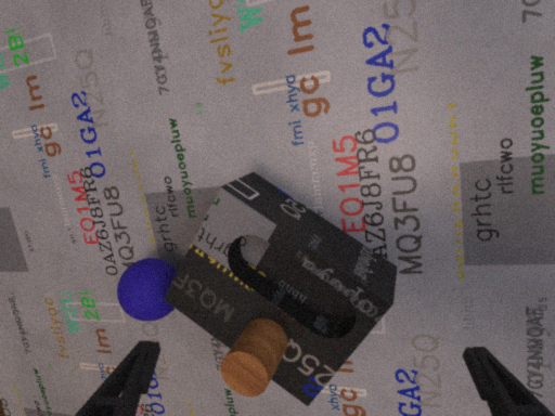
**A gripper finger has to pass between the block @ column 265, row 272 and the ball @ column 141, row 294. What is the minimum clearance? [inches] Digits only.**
0.3

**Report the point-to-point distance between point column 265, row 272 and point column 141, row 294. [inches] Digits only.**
3.1

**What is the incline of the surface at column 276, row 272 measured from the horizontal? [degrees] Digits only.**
0

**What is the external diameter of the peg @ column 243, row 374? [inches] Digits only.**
0.9

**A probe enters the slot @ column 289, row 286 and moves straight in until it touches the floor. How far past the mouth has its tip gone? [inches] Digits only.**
0.6

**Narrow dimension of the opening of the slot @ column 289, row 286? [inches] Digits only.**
1.1

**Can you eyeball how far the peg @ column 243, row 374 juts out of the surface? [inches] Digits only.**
1.1

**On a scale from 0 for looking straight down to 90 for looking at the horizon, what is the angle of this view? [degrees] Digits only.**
24

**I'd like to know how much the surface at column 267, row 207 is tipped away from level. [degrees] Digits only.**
90

